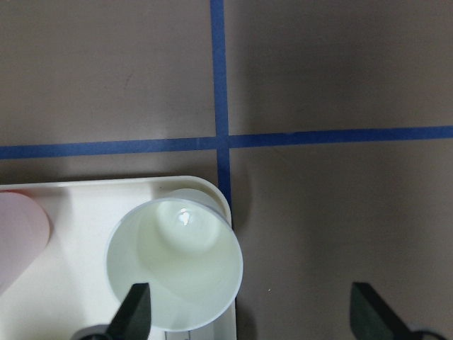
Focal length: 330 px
Relative to the gripper, how far over to the left or right is the cup at (175, 244)?
[1] 0.054 metres right
[2] 0.054 metres left

2

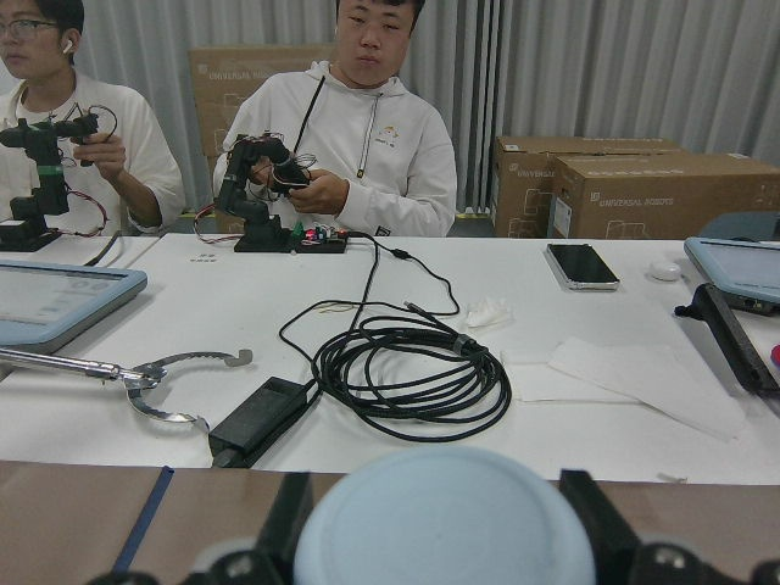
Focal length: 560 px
Relative to the gripper, how far over to the left or right is the light blue cup?

0.003 metres left.

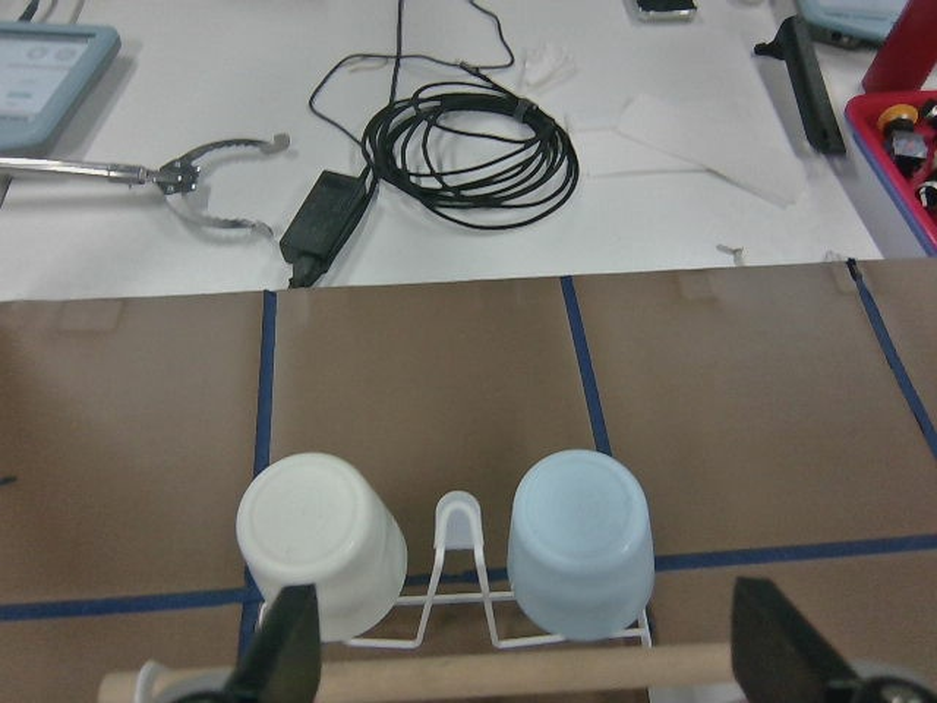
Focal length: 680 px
Relative to the gripper, how far over to the left or right is the light blue cup?
[1] 0.036 metres left
[2] 0.036 metres right

2

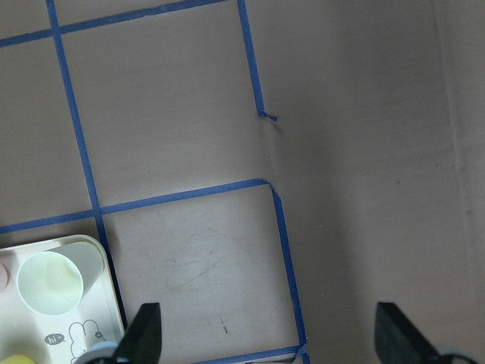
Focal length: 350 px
Relative to the gripper, how far over to the left or right is the cup at (57, 276)?
[1] 0.248 metres right
[2] 0.248 metres left

2

